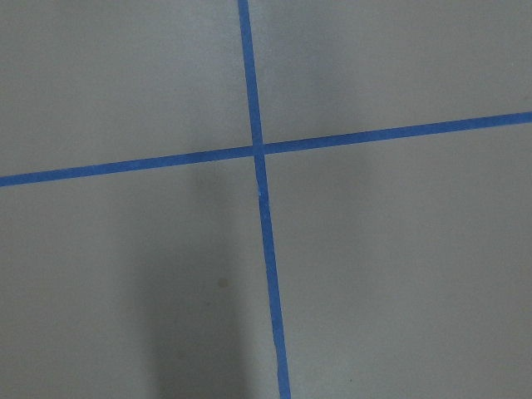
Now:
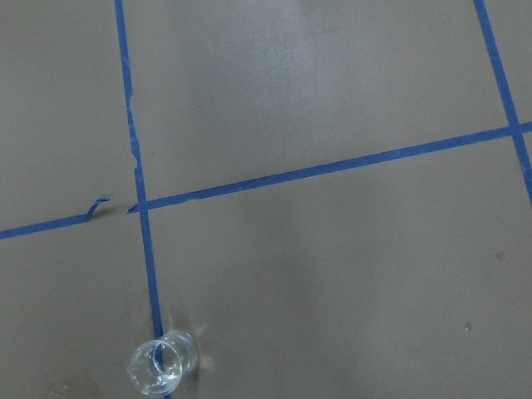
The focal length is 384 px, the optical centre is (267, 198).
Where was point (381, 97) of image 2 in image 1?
[129, 101]
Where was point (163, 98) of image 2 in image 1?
out of view
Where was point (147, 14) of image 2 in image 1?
out of view
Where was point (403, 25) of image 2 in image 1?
[164, 24]
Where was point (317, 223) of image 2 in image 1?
[46, 232]
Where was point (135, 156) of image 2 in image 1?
out of view
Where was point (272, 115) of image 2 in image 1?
[14, 110]
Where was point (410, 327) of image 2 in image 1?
[126, 351]
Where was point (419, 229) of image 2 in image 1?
[149, 248]
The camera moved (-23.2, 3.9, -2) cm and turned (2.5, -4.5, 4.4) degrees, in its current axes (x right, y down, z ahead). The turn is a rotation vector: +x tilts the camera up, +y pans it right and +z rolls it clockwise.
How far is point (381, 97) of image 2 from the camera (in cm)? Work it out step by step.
Same point in image 1: (129, 101)
Lens distortion: small
With the camera's turn undone = (129, 101) rotated by (-2.5, 4.5, -4.4) degrees = (157, 130)
Disparity in x = 157 - 381 = -224 px
Pixels from centre = 157 - 267 = -110 px
Depth = (focal length × move right - pixels from centre × move ahead) / disparity = (384 × (-23.2) - (-110) × (-2)) / (-224) = (-8908.8 - 220) / (-224) = -9128.8 / (-224) = 40.8 cm
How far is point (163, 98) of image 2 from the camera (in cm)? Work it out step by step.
Same point in image 1: out of view, so can't triangulate
Estimated depth ≈ 44.3 cm
